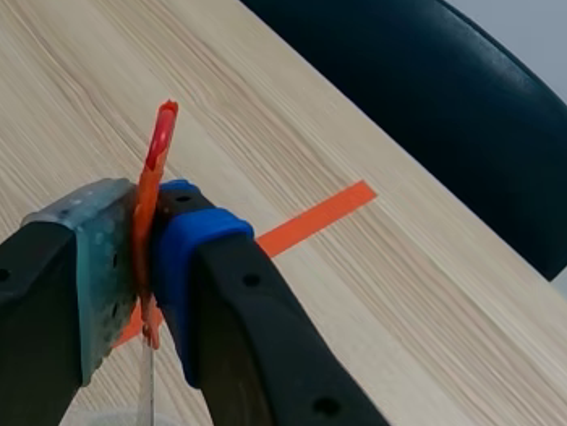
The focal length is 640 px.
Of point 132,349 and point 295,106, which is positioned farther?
point 295,106

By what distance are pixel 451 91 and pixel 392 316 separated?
0.240 meters

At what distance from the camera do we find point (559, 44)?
45.85 inches

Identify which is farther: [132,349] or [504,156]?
[504,156]

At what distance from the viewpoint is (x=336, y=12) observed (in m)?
0.647

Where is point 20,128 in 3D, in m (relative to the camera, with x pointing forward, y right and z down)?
(0.488, -0.212, -0.068)

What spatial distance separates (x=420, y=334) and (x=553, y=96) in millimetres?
256

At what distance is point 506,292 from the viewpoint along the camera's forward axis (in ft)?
1.724

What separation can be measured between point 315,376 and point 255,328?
1.1 cm

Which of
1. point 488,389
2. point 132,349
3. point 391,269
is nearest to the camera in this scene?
point 132,349

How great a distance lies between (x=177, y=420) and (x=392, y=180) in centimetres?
28.5

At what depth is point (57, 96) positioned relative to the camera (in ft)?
1.706

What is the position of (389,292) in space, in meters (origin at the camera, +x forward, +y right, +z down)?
(0.494, 0.078, 0.059)

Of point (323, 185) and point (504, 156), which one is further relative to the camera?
point (504, 156)

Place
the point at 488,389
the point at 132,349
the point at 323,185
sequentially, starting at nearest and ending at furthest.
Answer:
the point at 132,349, the point at 488,389, the point at 323,185

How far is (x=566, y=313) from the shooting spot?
20.84 inches

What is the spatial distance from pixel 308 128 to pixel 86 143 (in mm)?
199

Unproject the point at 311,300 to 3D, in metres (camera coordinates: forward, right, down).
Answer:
(0.471, 0.019, 0.063)

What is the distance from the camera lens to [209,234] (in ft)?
0.329

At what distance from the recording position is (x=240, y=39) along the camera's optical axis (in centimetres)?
62.8

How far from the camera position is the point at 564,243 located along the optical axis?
551 mm

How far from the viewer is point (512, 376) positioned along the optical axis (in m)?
0.481

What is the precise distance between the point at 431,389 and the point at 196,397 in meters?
0.165
